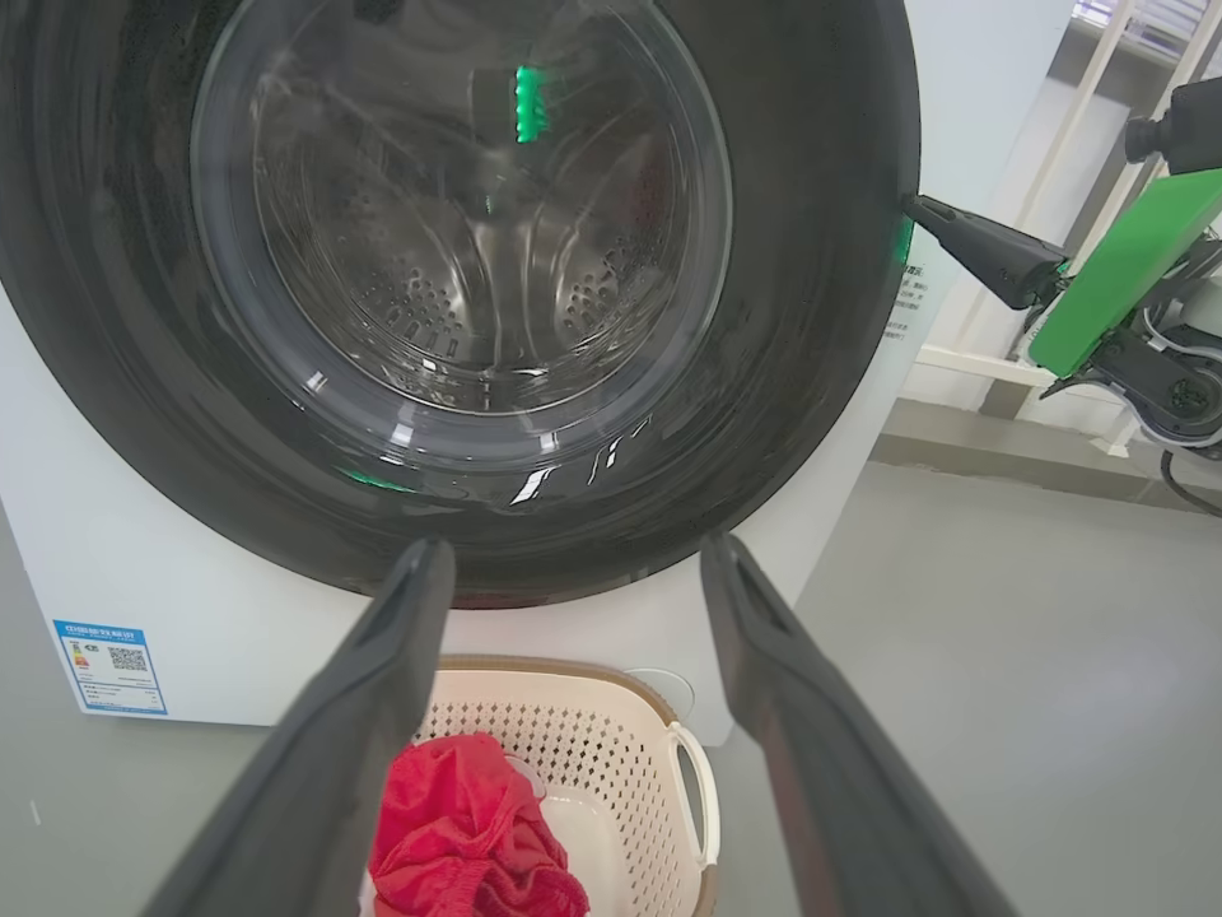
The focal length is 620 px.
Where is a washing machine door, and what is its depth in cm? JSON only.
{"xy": [812, 317], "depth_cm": 33.6}
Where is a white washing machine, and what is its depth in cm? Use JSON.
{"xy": [99, 534], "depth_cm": 39.8}
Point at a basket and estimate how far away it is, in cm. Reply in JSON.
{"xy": [597, 683], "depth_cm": 49.8}
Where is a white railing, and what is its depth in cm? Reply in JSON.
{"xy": [1081, 102], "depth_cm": 112.4}
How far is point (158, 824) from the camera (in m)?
0.451
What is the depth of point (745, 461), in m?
0.375
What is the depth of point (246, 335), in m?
0.353
